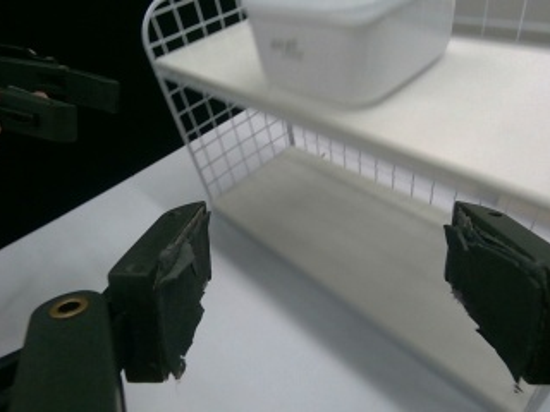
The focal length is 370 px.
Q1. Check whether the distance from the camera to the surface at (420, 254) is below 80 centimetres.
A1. yes

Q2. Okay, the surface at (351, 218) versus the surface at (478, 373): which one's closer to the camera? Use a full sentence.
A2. Of the surface at (351, 218) and the surface at (478, 373), the shallower in depth is the surface at (478, 373).

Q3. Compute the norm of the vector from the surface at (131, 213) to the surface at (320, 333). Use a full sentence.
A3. In the real scene, the surface at (131, 213) and the surface at (320, 333) are separated by 33.4 centimetres, point to point.

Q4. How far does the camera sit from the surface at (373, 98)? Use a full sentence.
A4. From the look of it, the surface at (373, 98) is 27.2 centimetres from the camera.

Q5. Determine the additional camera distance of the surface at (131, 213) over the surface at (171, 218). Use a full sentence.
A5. The range offset of the surface at (131, 213) beyond the surface at (171, 218) is 45.4 centimetres.

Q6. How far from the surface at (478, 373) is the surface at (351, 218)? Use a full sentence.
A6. The vector from the surface at (351, 218) to the surface at (478, 373) has a length of 19.8 centimetres.

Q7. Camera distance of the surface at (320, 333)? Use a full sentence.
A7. The z-distance from the camera to the surface at (320, 333) is 34.7 centimetres.

